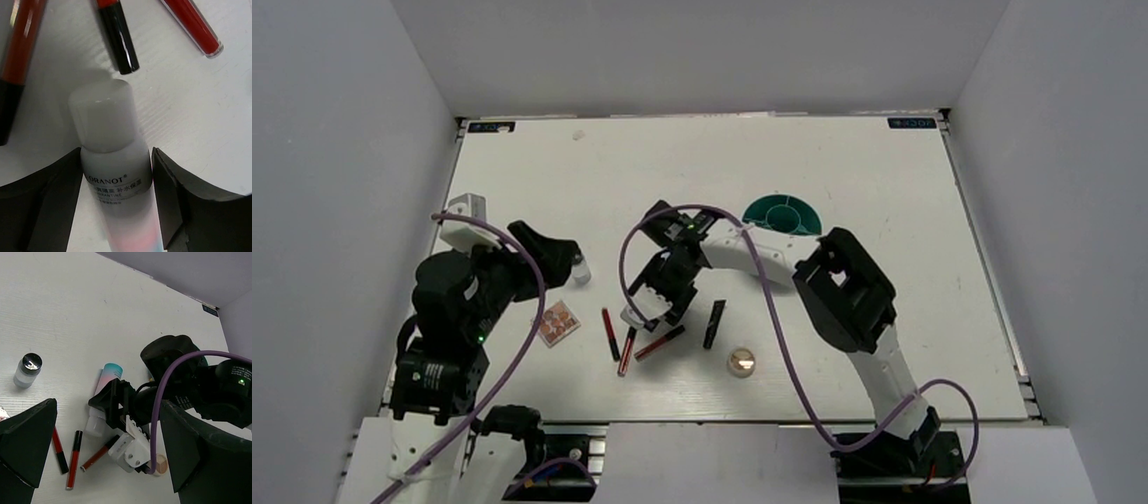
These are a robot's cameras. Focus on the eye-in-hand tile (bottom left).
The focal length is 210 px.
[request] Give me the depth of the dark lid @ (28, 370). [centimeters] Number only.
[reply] 30.7
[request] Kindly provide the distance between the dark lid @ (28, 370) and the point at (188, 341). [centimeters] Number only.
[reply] 23.8
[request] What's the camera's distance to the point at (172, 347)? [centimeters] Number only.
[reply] 27.3
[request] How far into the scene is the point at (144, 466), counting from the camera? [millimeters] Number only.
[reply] 298
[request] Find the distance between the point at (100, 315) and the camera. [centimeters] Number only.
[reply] 54.0
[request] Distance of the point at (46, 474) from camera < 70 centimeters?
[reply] Yes
